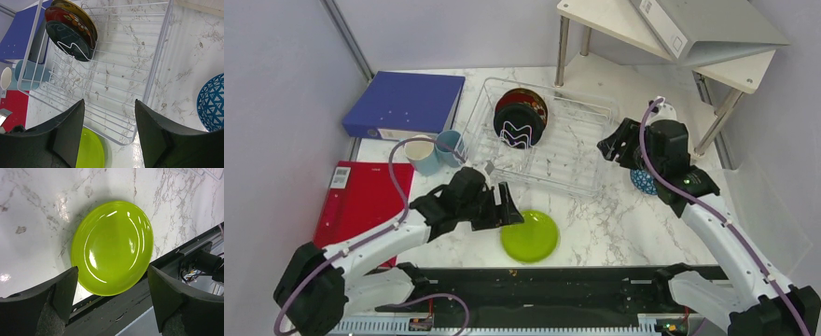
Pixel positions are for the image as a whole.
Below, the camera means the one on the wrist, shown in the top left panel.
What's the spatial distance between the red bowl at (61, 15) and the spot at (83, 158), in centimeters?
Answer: approximately 39.3 centimeters
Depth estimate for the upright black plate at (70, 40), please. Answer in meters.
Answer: approximately 0.368 meters
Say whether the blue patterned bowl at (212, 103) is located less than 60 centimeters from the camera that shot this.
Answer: yes
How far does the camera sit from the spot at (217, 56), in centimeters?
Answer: approximately 27.2 centimeters
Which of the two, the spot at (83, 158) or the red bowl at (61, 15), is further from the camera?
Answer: the spot at (83, 158)
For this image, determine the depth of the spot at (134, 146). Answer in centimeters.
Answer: approximately 33.5 centimeters
